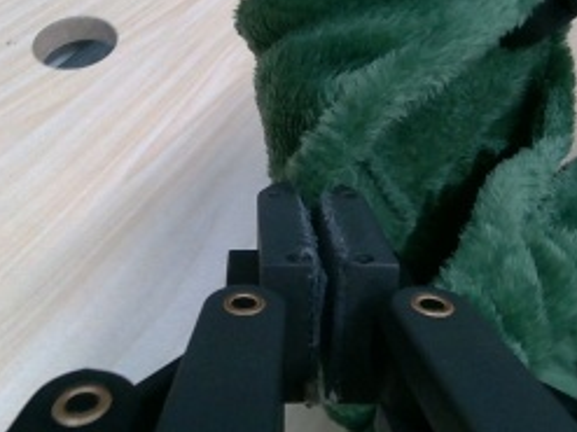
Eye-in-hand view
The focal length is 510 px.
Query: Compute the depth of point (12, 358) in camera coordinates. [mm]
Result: 193 millimeters
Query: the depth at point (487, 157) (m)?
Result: 0.158 meters
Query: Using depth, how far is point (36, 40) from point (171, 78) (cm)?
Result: 9.1 centimeters
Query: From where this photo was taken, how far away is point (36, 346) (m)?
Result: 0.196 meters
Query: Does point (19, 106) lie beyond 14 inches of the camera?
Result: no
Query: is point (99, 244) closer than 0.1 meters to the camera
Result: no
